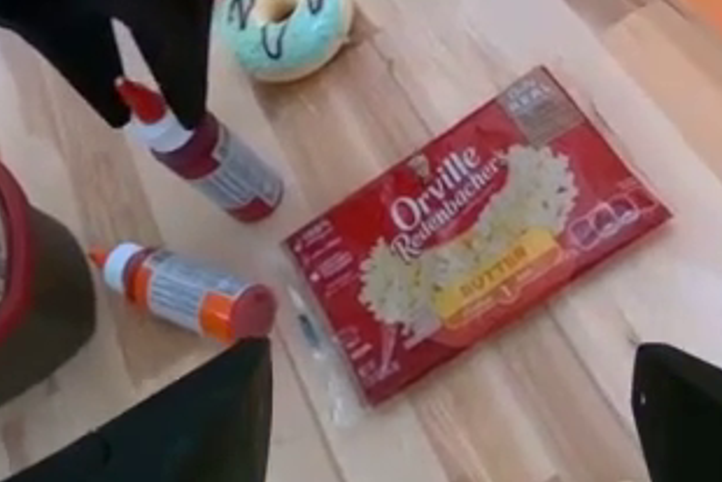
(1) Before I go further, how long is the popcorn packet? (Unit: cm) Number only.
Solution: 16.0
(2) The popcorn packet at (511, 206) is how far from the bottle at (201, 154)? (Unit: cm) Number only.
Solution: 15.0
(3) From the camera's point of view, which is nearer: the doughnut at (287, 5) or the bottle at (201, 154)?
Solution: bottle
